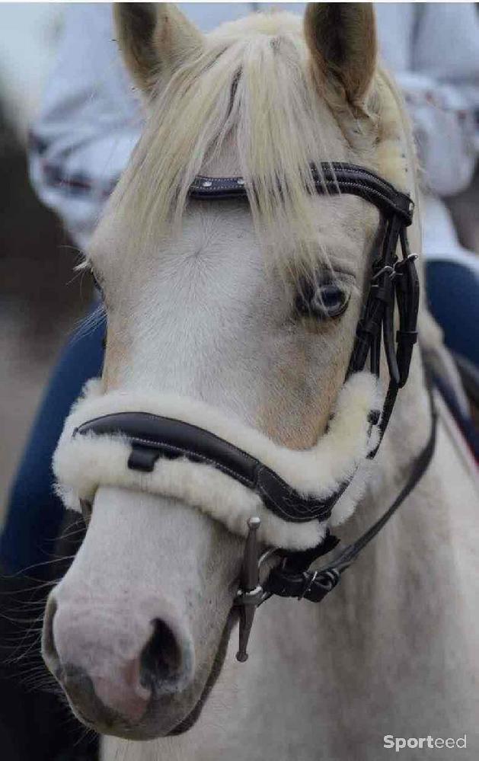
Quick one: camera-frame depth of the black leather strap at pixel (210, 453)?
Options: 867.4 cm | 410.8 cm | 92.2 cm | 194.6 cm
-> 92.2 cm
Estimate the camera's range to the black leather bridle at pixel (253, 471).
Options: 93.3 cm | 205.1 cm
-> 93.3 cm
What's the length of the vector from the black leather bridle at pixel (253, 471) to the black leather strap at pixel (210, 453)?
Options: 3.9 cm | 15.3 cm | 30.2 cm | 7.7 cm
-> 3.9 cm
